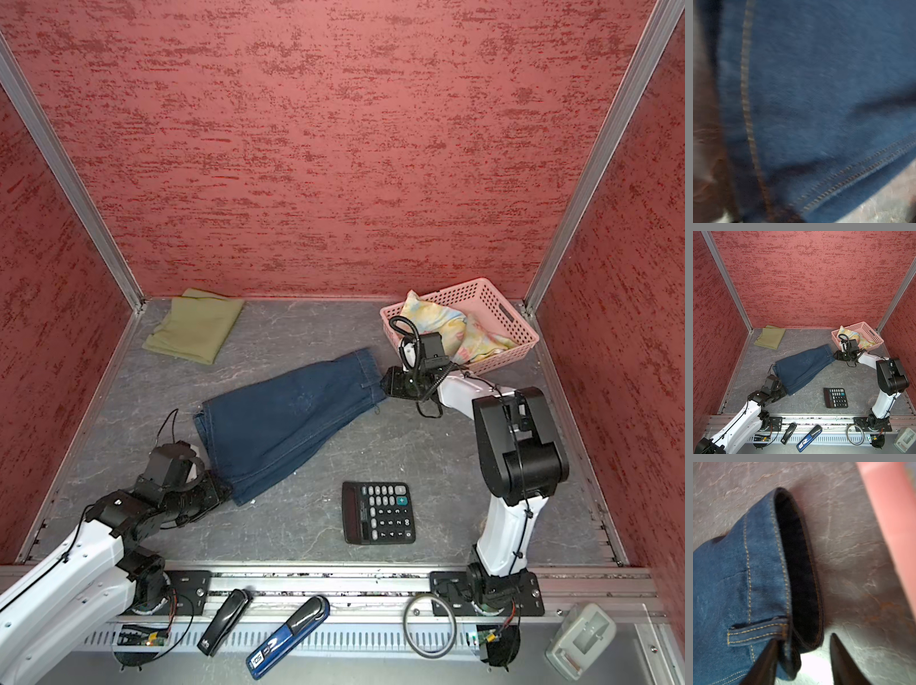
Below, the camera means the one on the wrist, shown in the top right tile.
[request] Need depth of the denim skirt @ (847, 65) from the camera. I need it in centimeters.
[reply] It's roughly 11.4 cm from the lens.
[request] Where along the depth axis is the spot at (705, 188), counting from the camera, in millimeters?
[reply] About 85 mm from the camera.
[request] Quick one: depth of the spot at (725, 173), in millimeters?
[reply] About 92 mm.
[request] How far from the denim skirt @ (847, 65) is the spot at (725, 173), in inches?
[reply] It's about 3.6 in.
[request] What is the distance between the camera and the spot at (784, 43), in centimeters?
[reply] The spot at (784, 43) sits about 9.1 cm away.
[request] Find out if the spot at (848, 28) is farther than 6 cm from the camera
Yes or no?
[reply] yes
